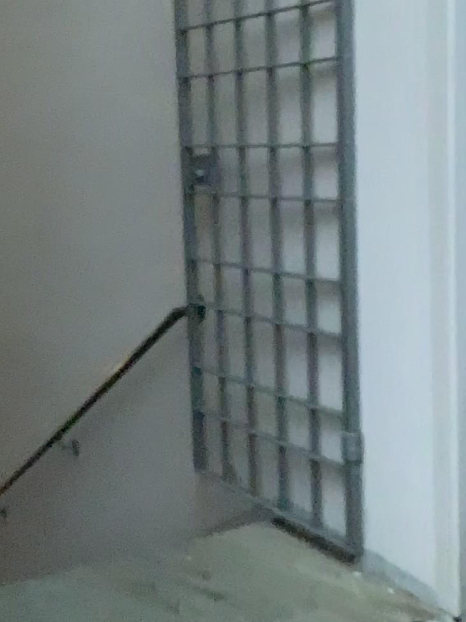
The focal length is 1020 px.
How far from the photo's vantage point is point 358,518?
292 cm

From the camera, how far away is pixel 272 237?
3112 mm

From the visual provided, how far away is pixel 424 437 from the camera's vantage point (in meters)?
2.57

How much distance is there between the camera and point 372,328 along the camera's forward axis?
2.72m

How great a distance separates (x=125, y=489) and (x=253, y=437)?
4.34 ft

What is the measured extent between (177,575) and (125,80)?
204cm

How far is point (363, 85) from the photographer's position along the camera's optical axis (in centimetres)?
263

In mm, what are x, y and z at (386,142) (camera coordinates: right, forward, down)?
(382, 2558, -420)

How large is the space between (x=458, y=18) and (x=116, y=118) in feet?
6.81

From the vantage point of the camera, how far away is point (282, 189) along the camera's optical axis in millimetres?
3035

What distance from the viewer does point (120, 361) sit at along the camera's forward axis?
14.3 feet

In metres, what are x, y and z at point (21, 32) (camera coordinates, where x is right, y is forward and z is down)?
(-1.02, 4.83, -1.34)

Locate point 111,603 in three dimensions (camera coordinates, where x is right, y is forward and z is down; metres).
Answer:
(-0.32, 2.66, 0.76)

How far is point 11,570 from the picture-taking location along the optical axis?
4572mm

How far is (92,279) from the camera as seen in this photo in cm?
458
